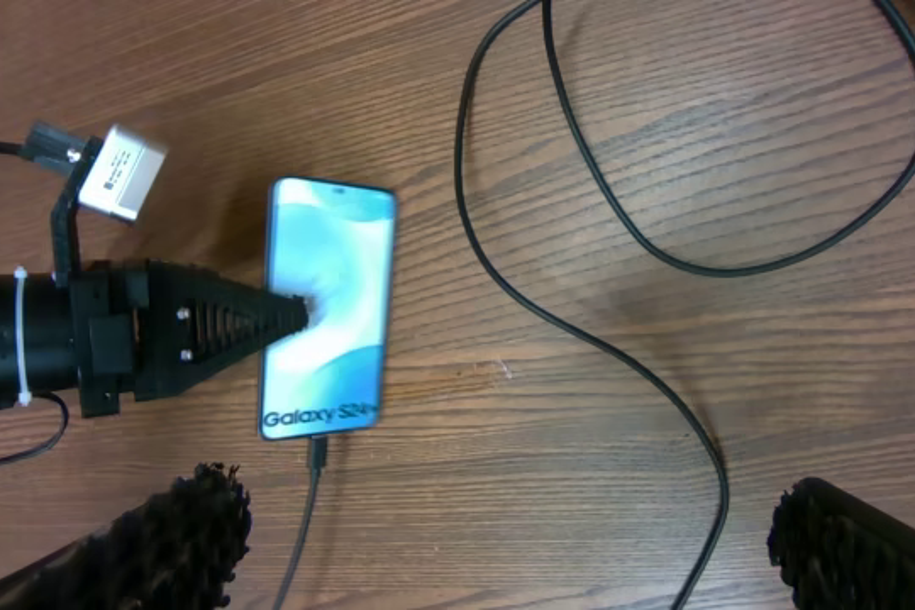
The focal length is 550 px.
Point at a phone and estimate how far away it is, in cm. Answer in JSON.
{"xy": [331, 217], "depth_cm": 33.4}
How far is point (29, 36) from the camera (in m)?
0.423
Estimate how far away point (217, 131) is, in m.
0.389
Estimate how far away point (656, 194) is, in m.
0.321
